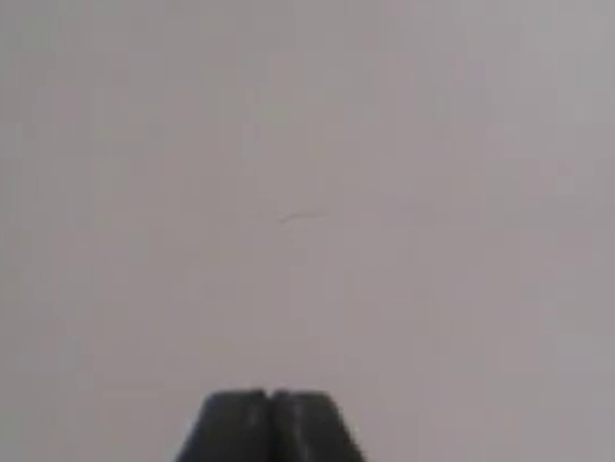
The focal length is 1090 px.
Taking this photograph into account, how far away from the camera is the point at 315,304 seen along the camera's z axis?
661 mm

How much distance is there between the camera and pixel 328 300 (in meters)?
0.66

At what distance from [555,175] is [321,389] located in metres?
0.19

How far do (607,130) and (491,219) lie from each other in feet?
0.29

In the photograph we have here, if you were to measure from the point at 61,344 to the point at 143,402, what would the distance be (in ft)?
0.20

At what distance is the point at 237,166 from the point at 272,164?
2.1cm

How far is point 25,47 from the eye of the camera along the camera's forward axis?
0.60 meters

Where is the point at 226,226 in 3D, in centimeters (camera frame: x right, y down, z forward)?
(-4.8, -0.3, 64.1)

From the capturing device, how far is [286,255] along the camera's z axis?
25.64 inches

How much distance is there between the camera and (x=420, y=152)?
2.144 feet

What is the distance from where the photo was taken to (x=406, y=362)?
2.227 ft

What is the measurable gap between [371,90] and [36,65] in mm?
192

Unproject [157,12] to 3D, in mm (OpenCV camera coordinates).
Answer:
(-85, -123, 608)

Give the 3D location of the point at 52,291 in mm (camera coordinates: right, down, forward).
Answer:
(-147, 35, 631)

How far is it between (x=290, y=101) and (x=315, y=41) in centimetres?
3.7

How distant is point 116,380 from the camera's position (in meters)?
0.65

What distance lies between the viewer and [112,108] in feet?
2.02

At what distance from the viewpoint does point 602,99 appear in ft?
2.19
